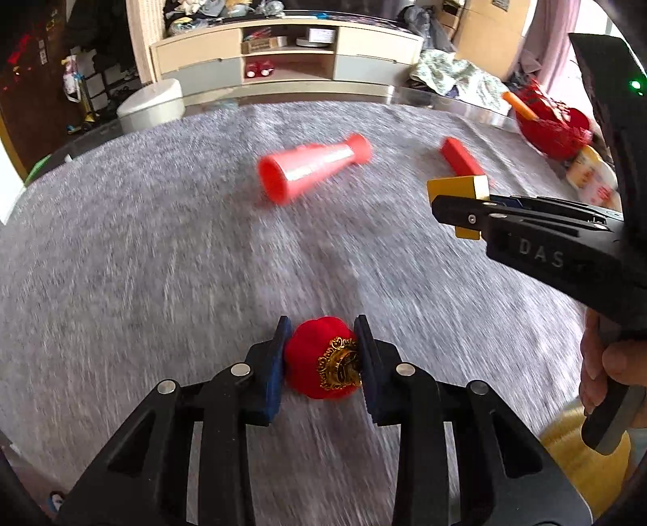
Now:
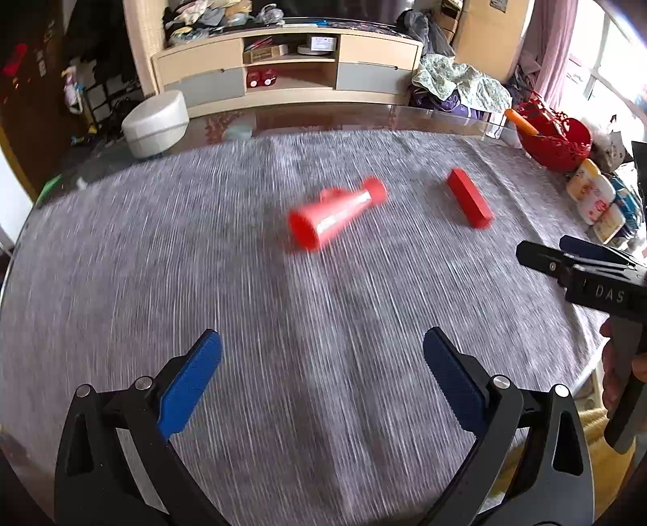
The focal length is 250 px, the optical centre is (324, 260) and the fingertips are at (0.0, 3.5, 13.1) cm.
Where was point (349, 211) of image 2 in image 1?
[327, 164]
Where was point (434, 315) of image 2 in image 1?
[426, 280]
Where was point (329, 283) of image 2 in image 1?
[299, 237]
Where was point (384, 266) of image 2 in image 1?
[366, 223]
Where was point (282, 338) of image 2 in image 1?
[238, 296]
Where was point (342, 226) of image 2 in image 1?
[318, 180]
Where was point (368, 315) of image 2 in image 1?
[343, 274]
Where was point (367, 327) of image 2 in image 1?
[342, 287]
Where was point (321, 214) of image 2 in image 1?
[294, 162]
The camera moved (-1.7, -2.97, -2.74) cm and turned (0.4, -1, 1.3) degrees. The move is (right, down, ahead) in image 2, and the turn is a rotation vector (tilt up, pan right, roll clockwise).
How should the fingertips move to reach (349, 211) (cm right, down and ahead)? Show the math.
Match in image 1: (327, 164)
Lens distortion: too large to triangulate
Estimated depth ≈ 19.6 cm
Right of the camera = (x − centre x) × depth / focal length = (349 − 324) × 19.6 / 250 = 2.0 cm
Down from the camera = (y − centre y) × depth / focal length = (211 − 260) × 19.6 / 250 = -3.8 cm
Offset = (right, down, depth) − fingertips = (2.0, -3.8, 19.6) − (0.0, 3.5, 13.1) = (2.0, -7.3, 6.5) cm
Would closing now pinch that exact spot? no
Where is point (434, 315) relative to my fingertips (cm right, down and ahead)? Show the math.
Match in image 1: (426, 280)
Lens distortion: too large to triangulate
Estimated depth ≈ 17.5 cm
Right of the camera ≈ 8.5 cm
Down from the camera ≈ 4.2 cm
Offset = (right, down, depth) − fingertips = (8.5, 4.2, 17.5) − (0.0, 3.5, 13.1) = (8.5, 0.7, 4.4) cm
Would closing now pinch that exact spot? no
